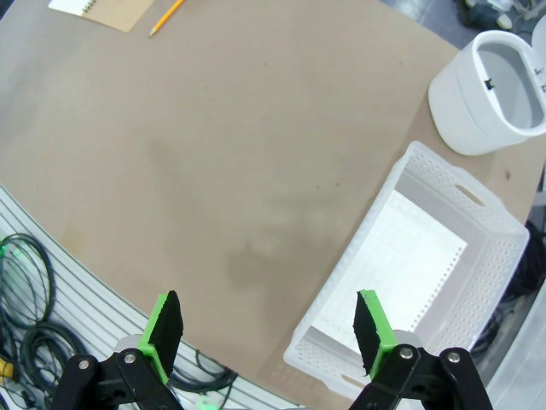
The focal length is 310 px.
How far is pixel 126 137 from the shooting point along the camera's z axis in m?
0.410

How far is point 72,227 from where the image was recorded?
0.412m

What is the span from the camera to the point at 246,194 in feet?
1.315

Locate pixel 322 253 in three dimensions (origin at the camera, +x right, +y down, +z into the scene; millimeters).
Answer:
(63, 52, 395)

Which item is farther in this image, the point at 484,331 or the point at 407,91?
the point at 484,331

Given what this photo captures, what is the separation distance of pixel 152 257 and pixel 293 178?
8.65 inches

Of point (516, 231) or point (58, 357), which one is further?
point (58, 357)

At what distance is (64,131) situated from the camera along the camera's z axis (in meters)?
0.417

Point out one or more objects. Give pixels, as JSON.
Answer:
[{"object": "white basket", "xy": [354, 243]}]

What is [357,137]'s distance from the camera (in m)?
0.396

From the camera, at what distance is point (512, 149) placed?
384 mm

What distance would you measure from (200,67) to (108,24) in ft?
0.714

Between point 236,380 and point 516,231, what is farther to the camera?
point 236,380

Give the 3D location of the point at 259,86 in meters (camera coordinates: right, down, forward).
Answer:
(-0.019, -0.172, 0.403)

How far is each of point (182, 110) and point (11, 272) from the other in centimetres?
63.0

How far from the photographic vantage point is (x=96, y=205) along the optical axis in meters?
0.411

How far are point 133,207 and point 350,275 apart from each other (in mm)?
309

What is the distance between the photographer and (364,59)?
1.304ft
